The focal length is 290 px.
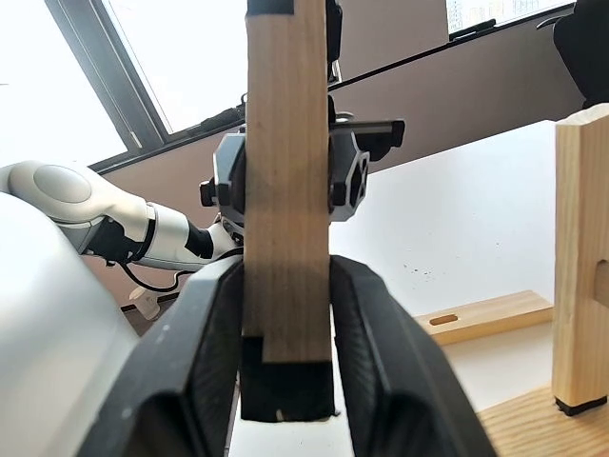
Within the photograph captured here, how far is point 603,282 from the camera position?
181 mm

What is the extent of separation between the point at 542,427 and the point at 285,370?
24.9 cm

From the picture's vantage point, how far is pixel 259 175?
9.8 centimetres

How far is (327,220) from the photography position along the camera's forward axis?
96 mm

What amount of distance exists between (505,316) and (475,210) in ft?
0.852

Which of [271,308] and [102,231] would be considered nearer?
[271,308]

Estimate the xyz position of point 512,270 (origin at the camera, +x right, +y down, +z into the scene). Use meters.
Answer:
(0.277, 0.033, 0.374)

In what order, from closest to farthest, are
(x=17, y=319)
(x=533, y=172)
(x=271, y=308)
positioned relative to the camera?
1. (x=271, y=308)
2. (x=17, y=319)
3. (x=533, y=172)

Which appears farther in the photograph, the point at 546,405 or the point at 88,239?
the point at 88,239

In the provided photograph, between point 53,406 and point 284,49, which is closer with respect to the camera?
point 284,49

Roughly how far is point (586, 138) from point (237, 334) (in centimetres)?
21.8

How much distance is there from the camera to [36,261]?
0.725ft

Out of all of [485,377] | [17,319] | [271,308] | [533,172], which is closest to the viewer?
[271,308]

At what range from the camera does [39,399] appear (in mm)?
187

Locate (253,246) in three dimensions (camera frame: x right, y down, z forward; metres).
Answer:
(-0.015, 0.000, 0.094)

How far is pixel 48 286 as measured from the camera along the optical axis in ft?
0.717

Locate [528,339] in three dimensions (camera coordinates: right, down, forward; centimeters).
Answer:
(23.5, 9.6, 29.5)

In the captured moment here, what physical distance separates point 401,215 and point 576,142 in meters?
0.414

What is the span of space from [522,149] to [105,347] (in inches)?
32.26

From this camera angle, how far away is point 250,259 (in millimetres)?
94

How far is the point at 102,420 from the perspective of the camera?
1.89 inches

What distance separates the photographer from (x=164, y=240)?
33.7cm
